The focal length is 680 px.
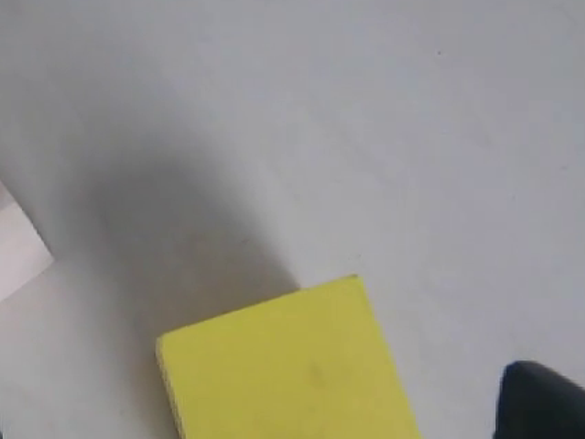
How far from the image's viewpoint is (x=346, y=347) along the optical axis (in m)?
0.19

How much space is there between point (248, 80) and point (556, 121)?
0.427 feet

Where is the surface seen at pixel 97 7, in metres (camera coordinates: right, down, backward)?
(-0.078, -0.084, -0.266)

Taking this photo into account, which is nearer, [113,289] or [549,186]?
[113,289]

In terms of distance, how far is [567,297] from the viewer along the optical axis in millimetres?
274

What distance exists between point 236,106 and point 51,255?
0.09 m

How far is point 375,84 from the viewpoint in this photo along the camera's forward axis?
11.12 inches

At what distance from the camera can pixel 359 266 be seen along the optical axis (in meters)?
0.26

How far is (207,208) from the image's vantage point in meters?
0.25

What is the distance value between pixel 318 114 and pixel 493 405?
12.8 centimetres

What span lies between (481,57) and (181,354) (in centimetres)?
19.1

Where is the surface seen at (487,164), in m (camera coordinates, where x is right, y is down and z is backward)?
(0.079, -0.022, -0.283)

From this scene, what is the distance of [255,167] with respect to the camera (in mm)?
262

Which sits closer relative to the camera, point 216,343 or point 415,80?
point 216,343

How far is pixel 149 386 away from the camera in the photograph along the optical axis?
0.762 ft

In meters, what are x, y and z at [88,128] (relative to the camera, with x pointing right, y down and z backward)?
(-0.077, -0.034, -0.252)

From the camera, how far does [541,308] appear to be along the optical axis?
270mm

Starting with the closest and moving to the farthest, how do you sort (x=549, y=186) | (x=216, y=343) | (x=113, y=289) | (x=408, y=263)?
1. (x=216, y=343)
2. (x=113, y=289)
3. (x=408, y=263)
4. (x=549, y=186)

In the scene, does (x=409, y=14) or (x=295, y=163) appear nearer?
(x=295, y=163)

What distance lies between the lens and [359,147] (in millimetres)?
273

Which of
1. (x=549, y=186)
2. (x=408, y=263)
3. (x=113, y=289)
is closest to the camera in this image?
(x=113, y=289)

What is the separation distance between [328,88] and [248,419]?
0.485 feet

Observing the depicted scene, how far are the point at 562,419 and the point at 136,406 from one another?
0.532 ft
